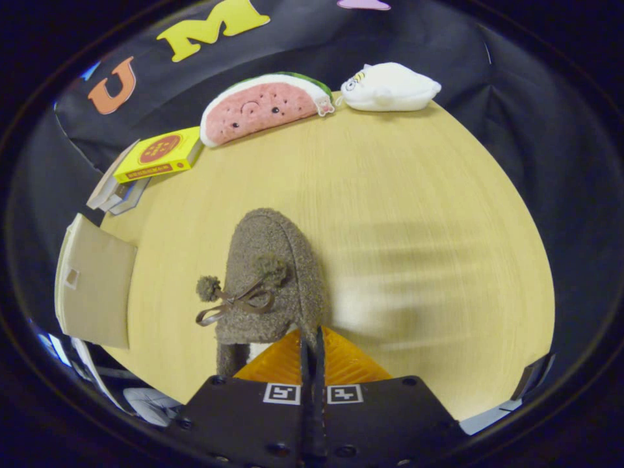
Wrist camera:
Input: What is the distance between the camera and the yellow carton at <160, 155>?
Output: Approximately 40.7 cm
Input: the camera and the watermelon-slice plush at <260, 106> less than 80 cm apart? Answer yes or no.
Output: Yes
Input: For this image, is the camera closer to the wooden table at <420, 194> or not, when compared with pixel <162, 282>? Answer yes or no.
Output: Yes
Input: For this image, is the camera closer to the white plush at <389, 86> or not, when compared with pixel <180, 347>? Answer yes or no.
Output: No
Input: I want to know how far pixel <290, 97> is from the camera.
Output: Approximately 32.1 cm
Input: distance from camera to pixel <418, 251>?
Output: Approximately 20.2 cm
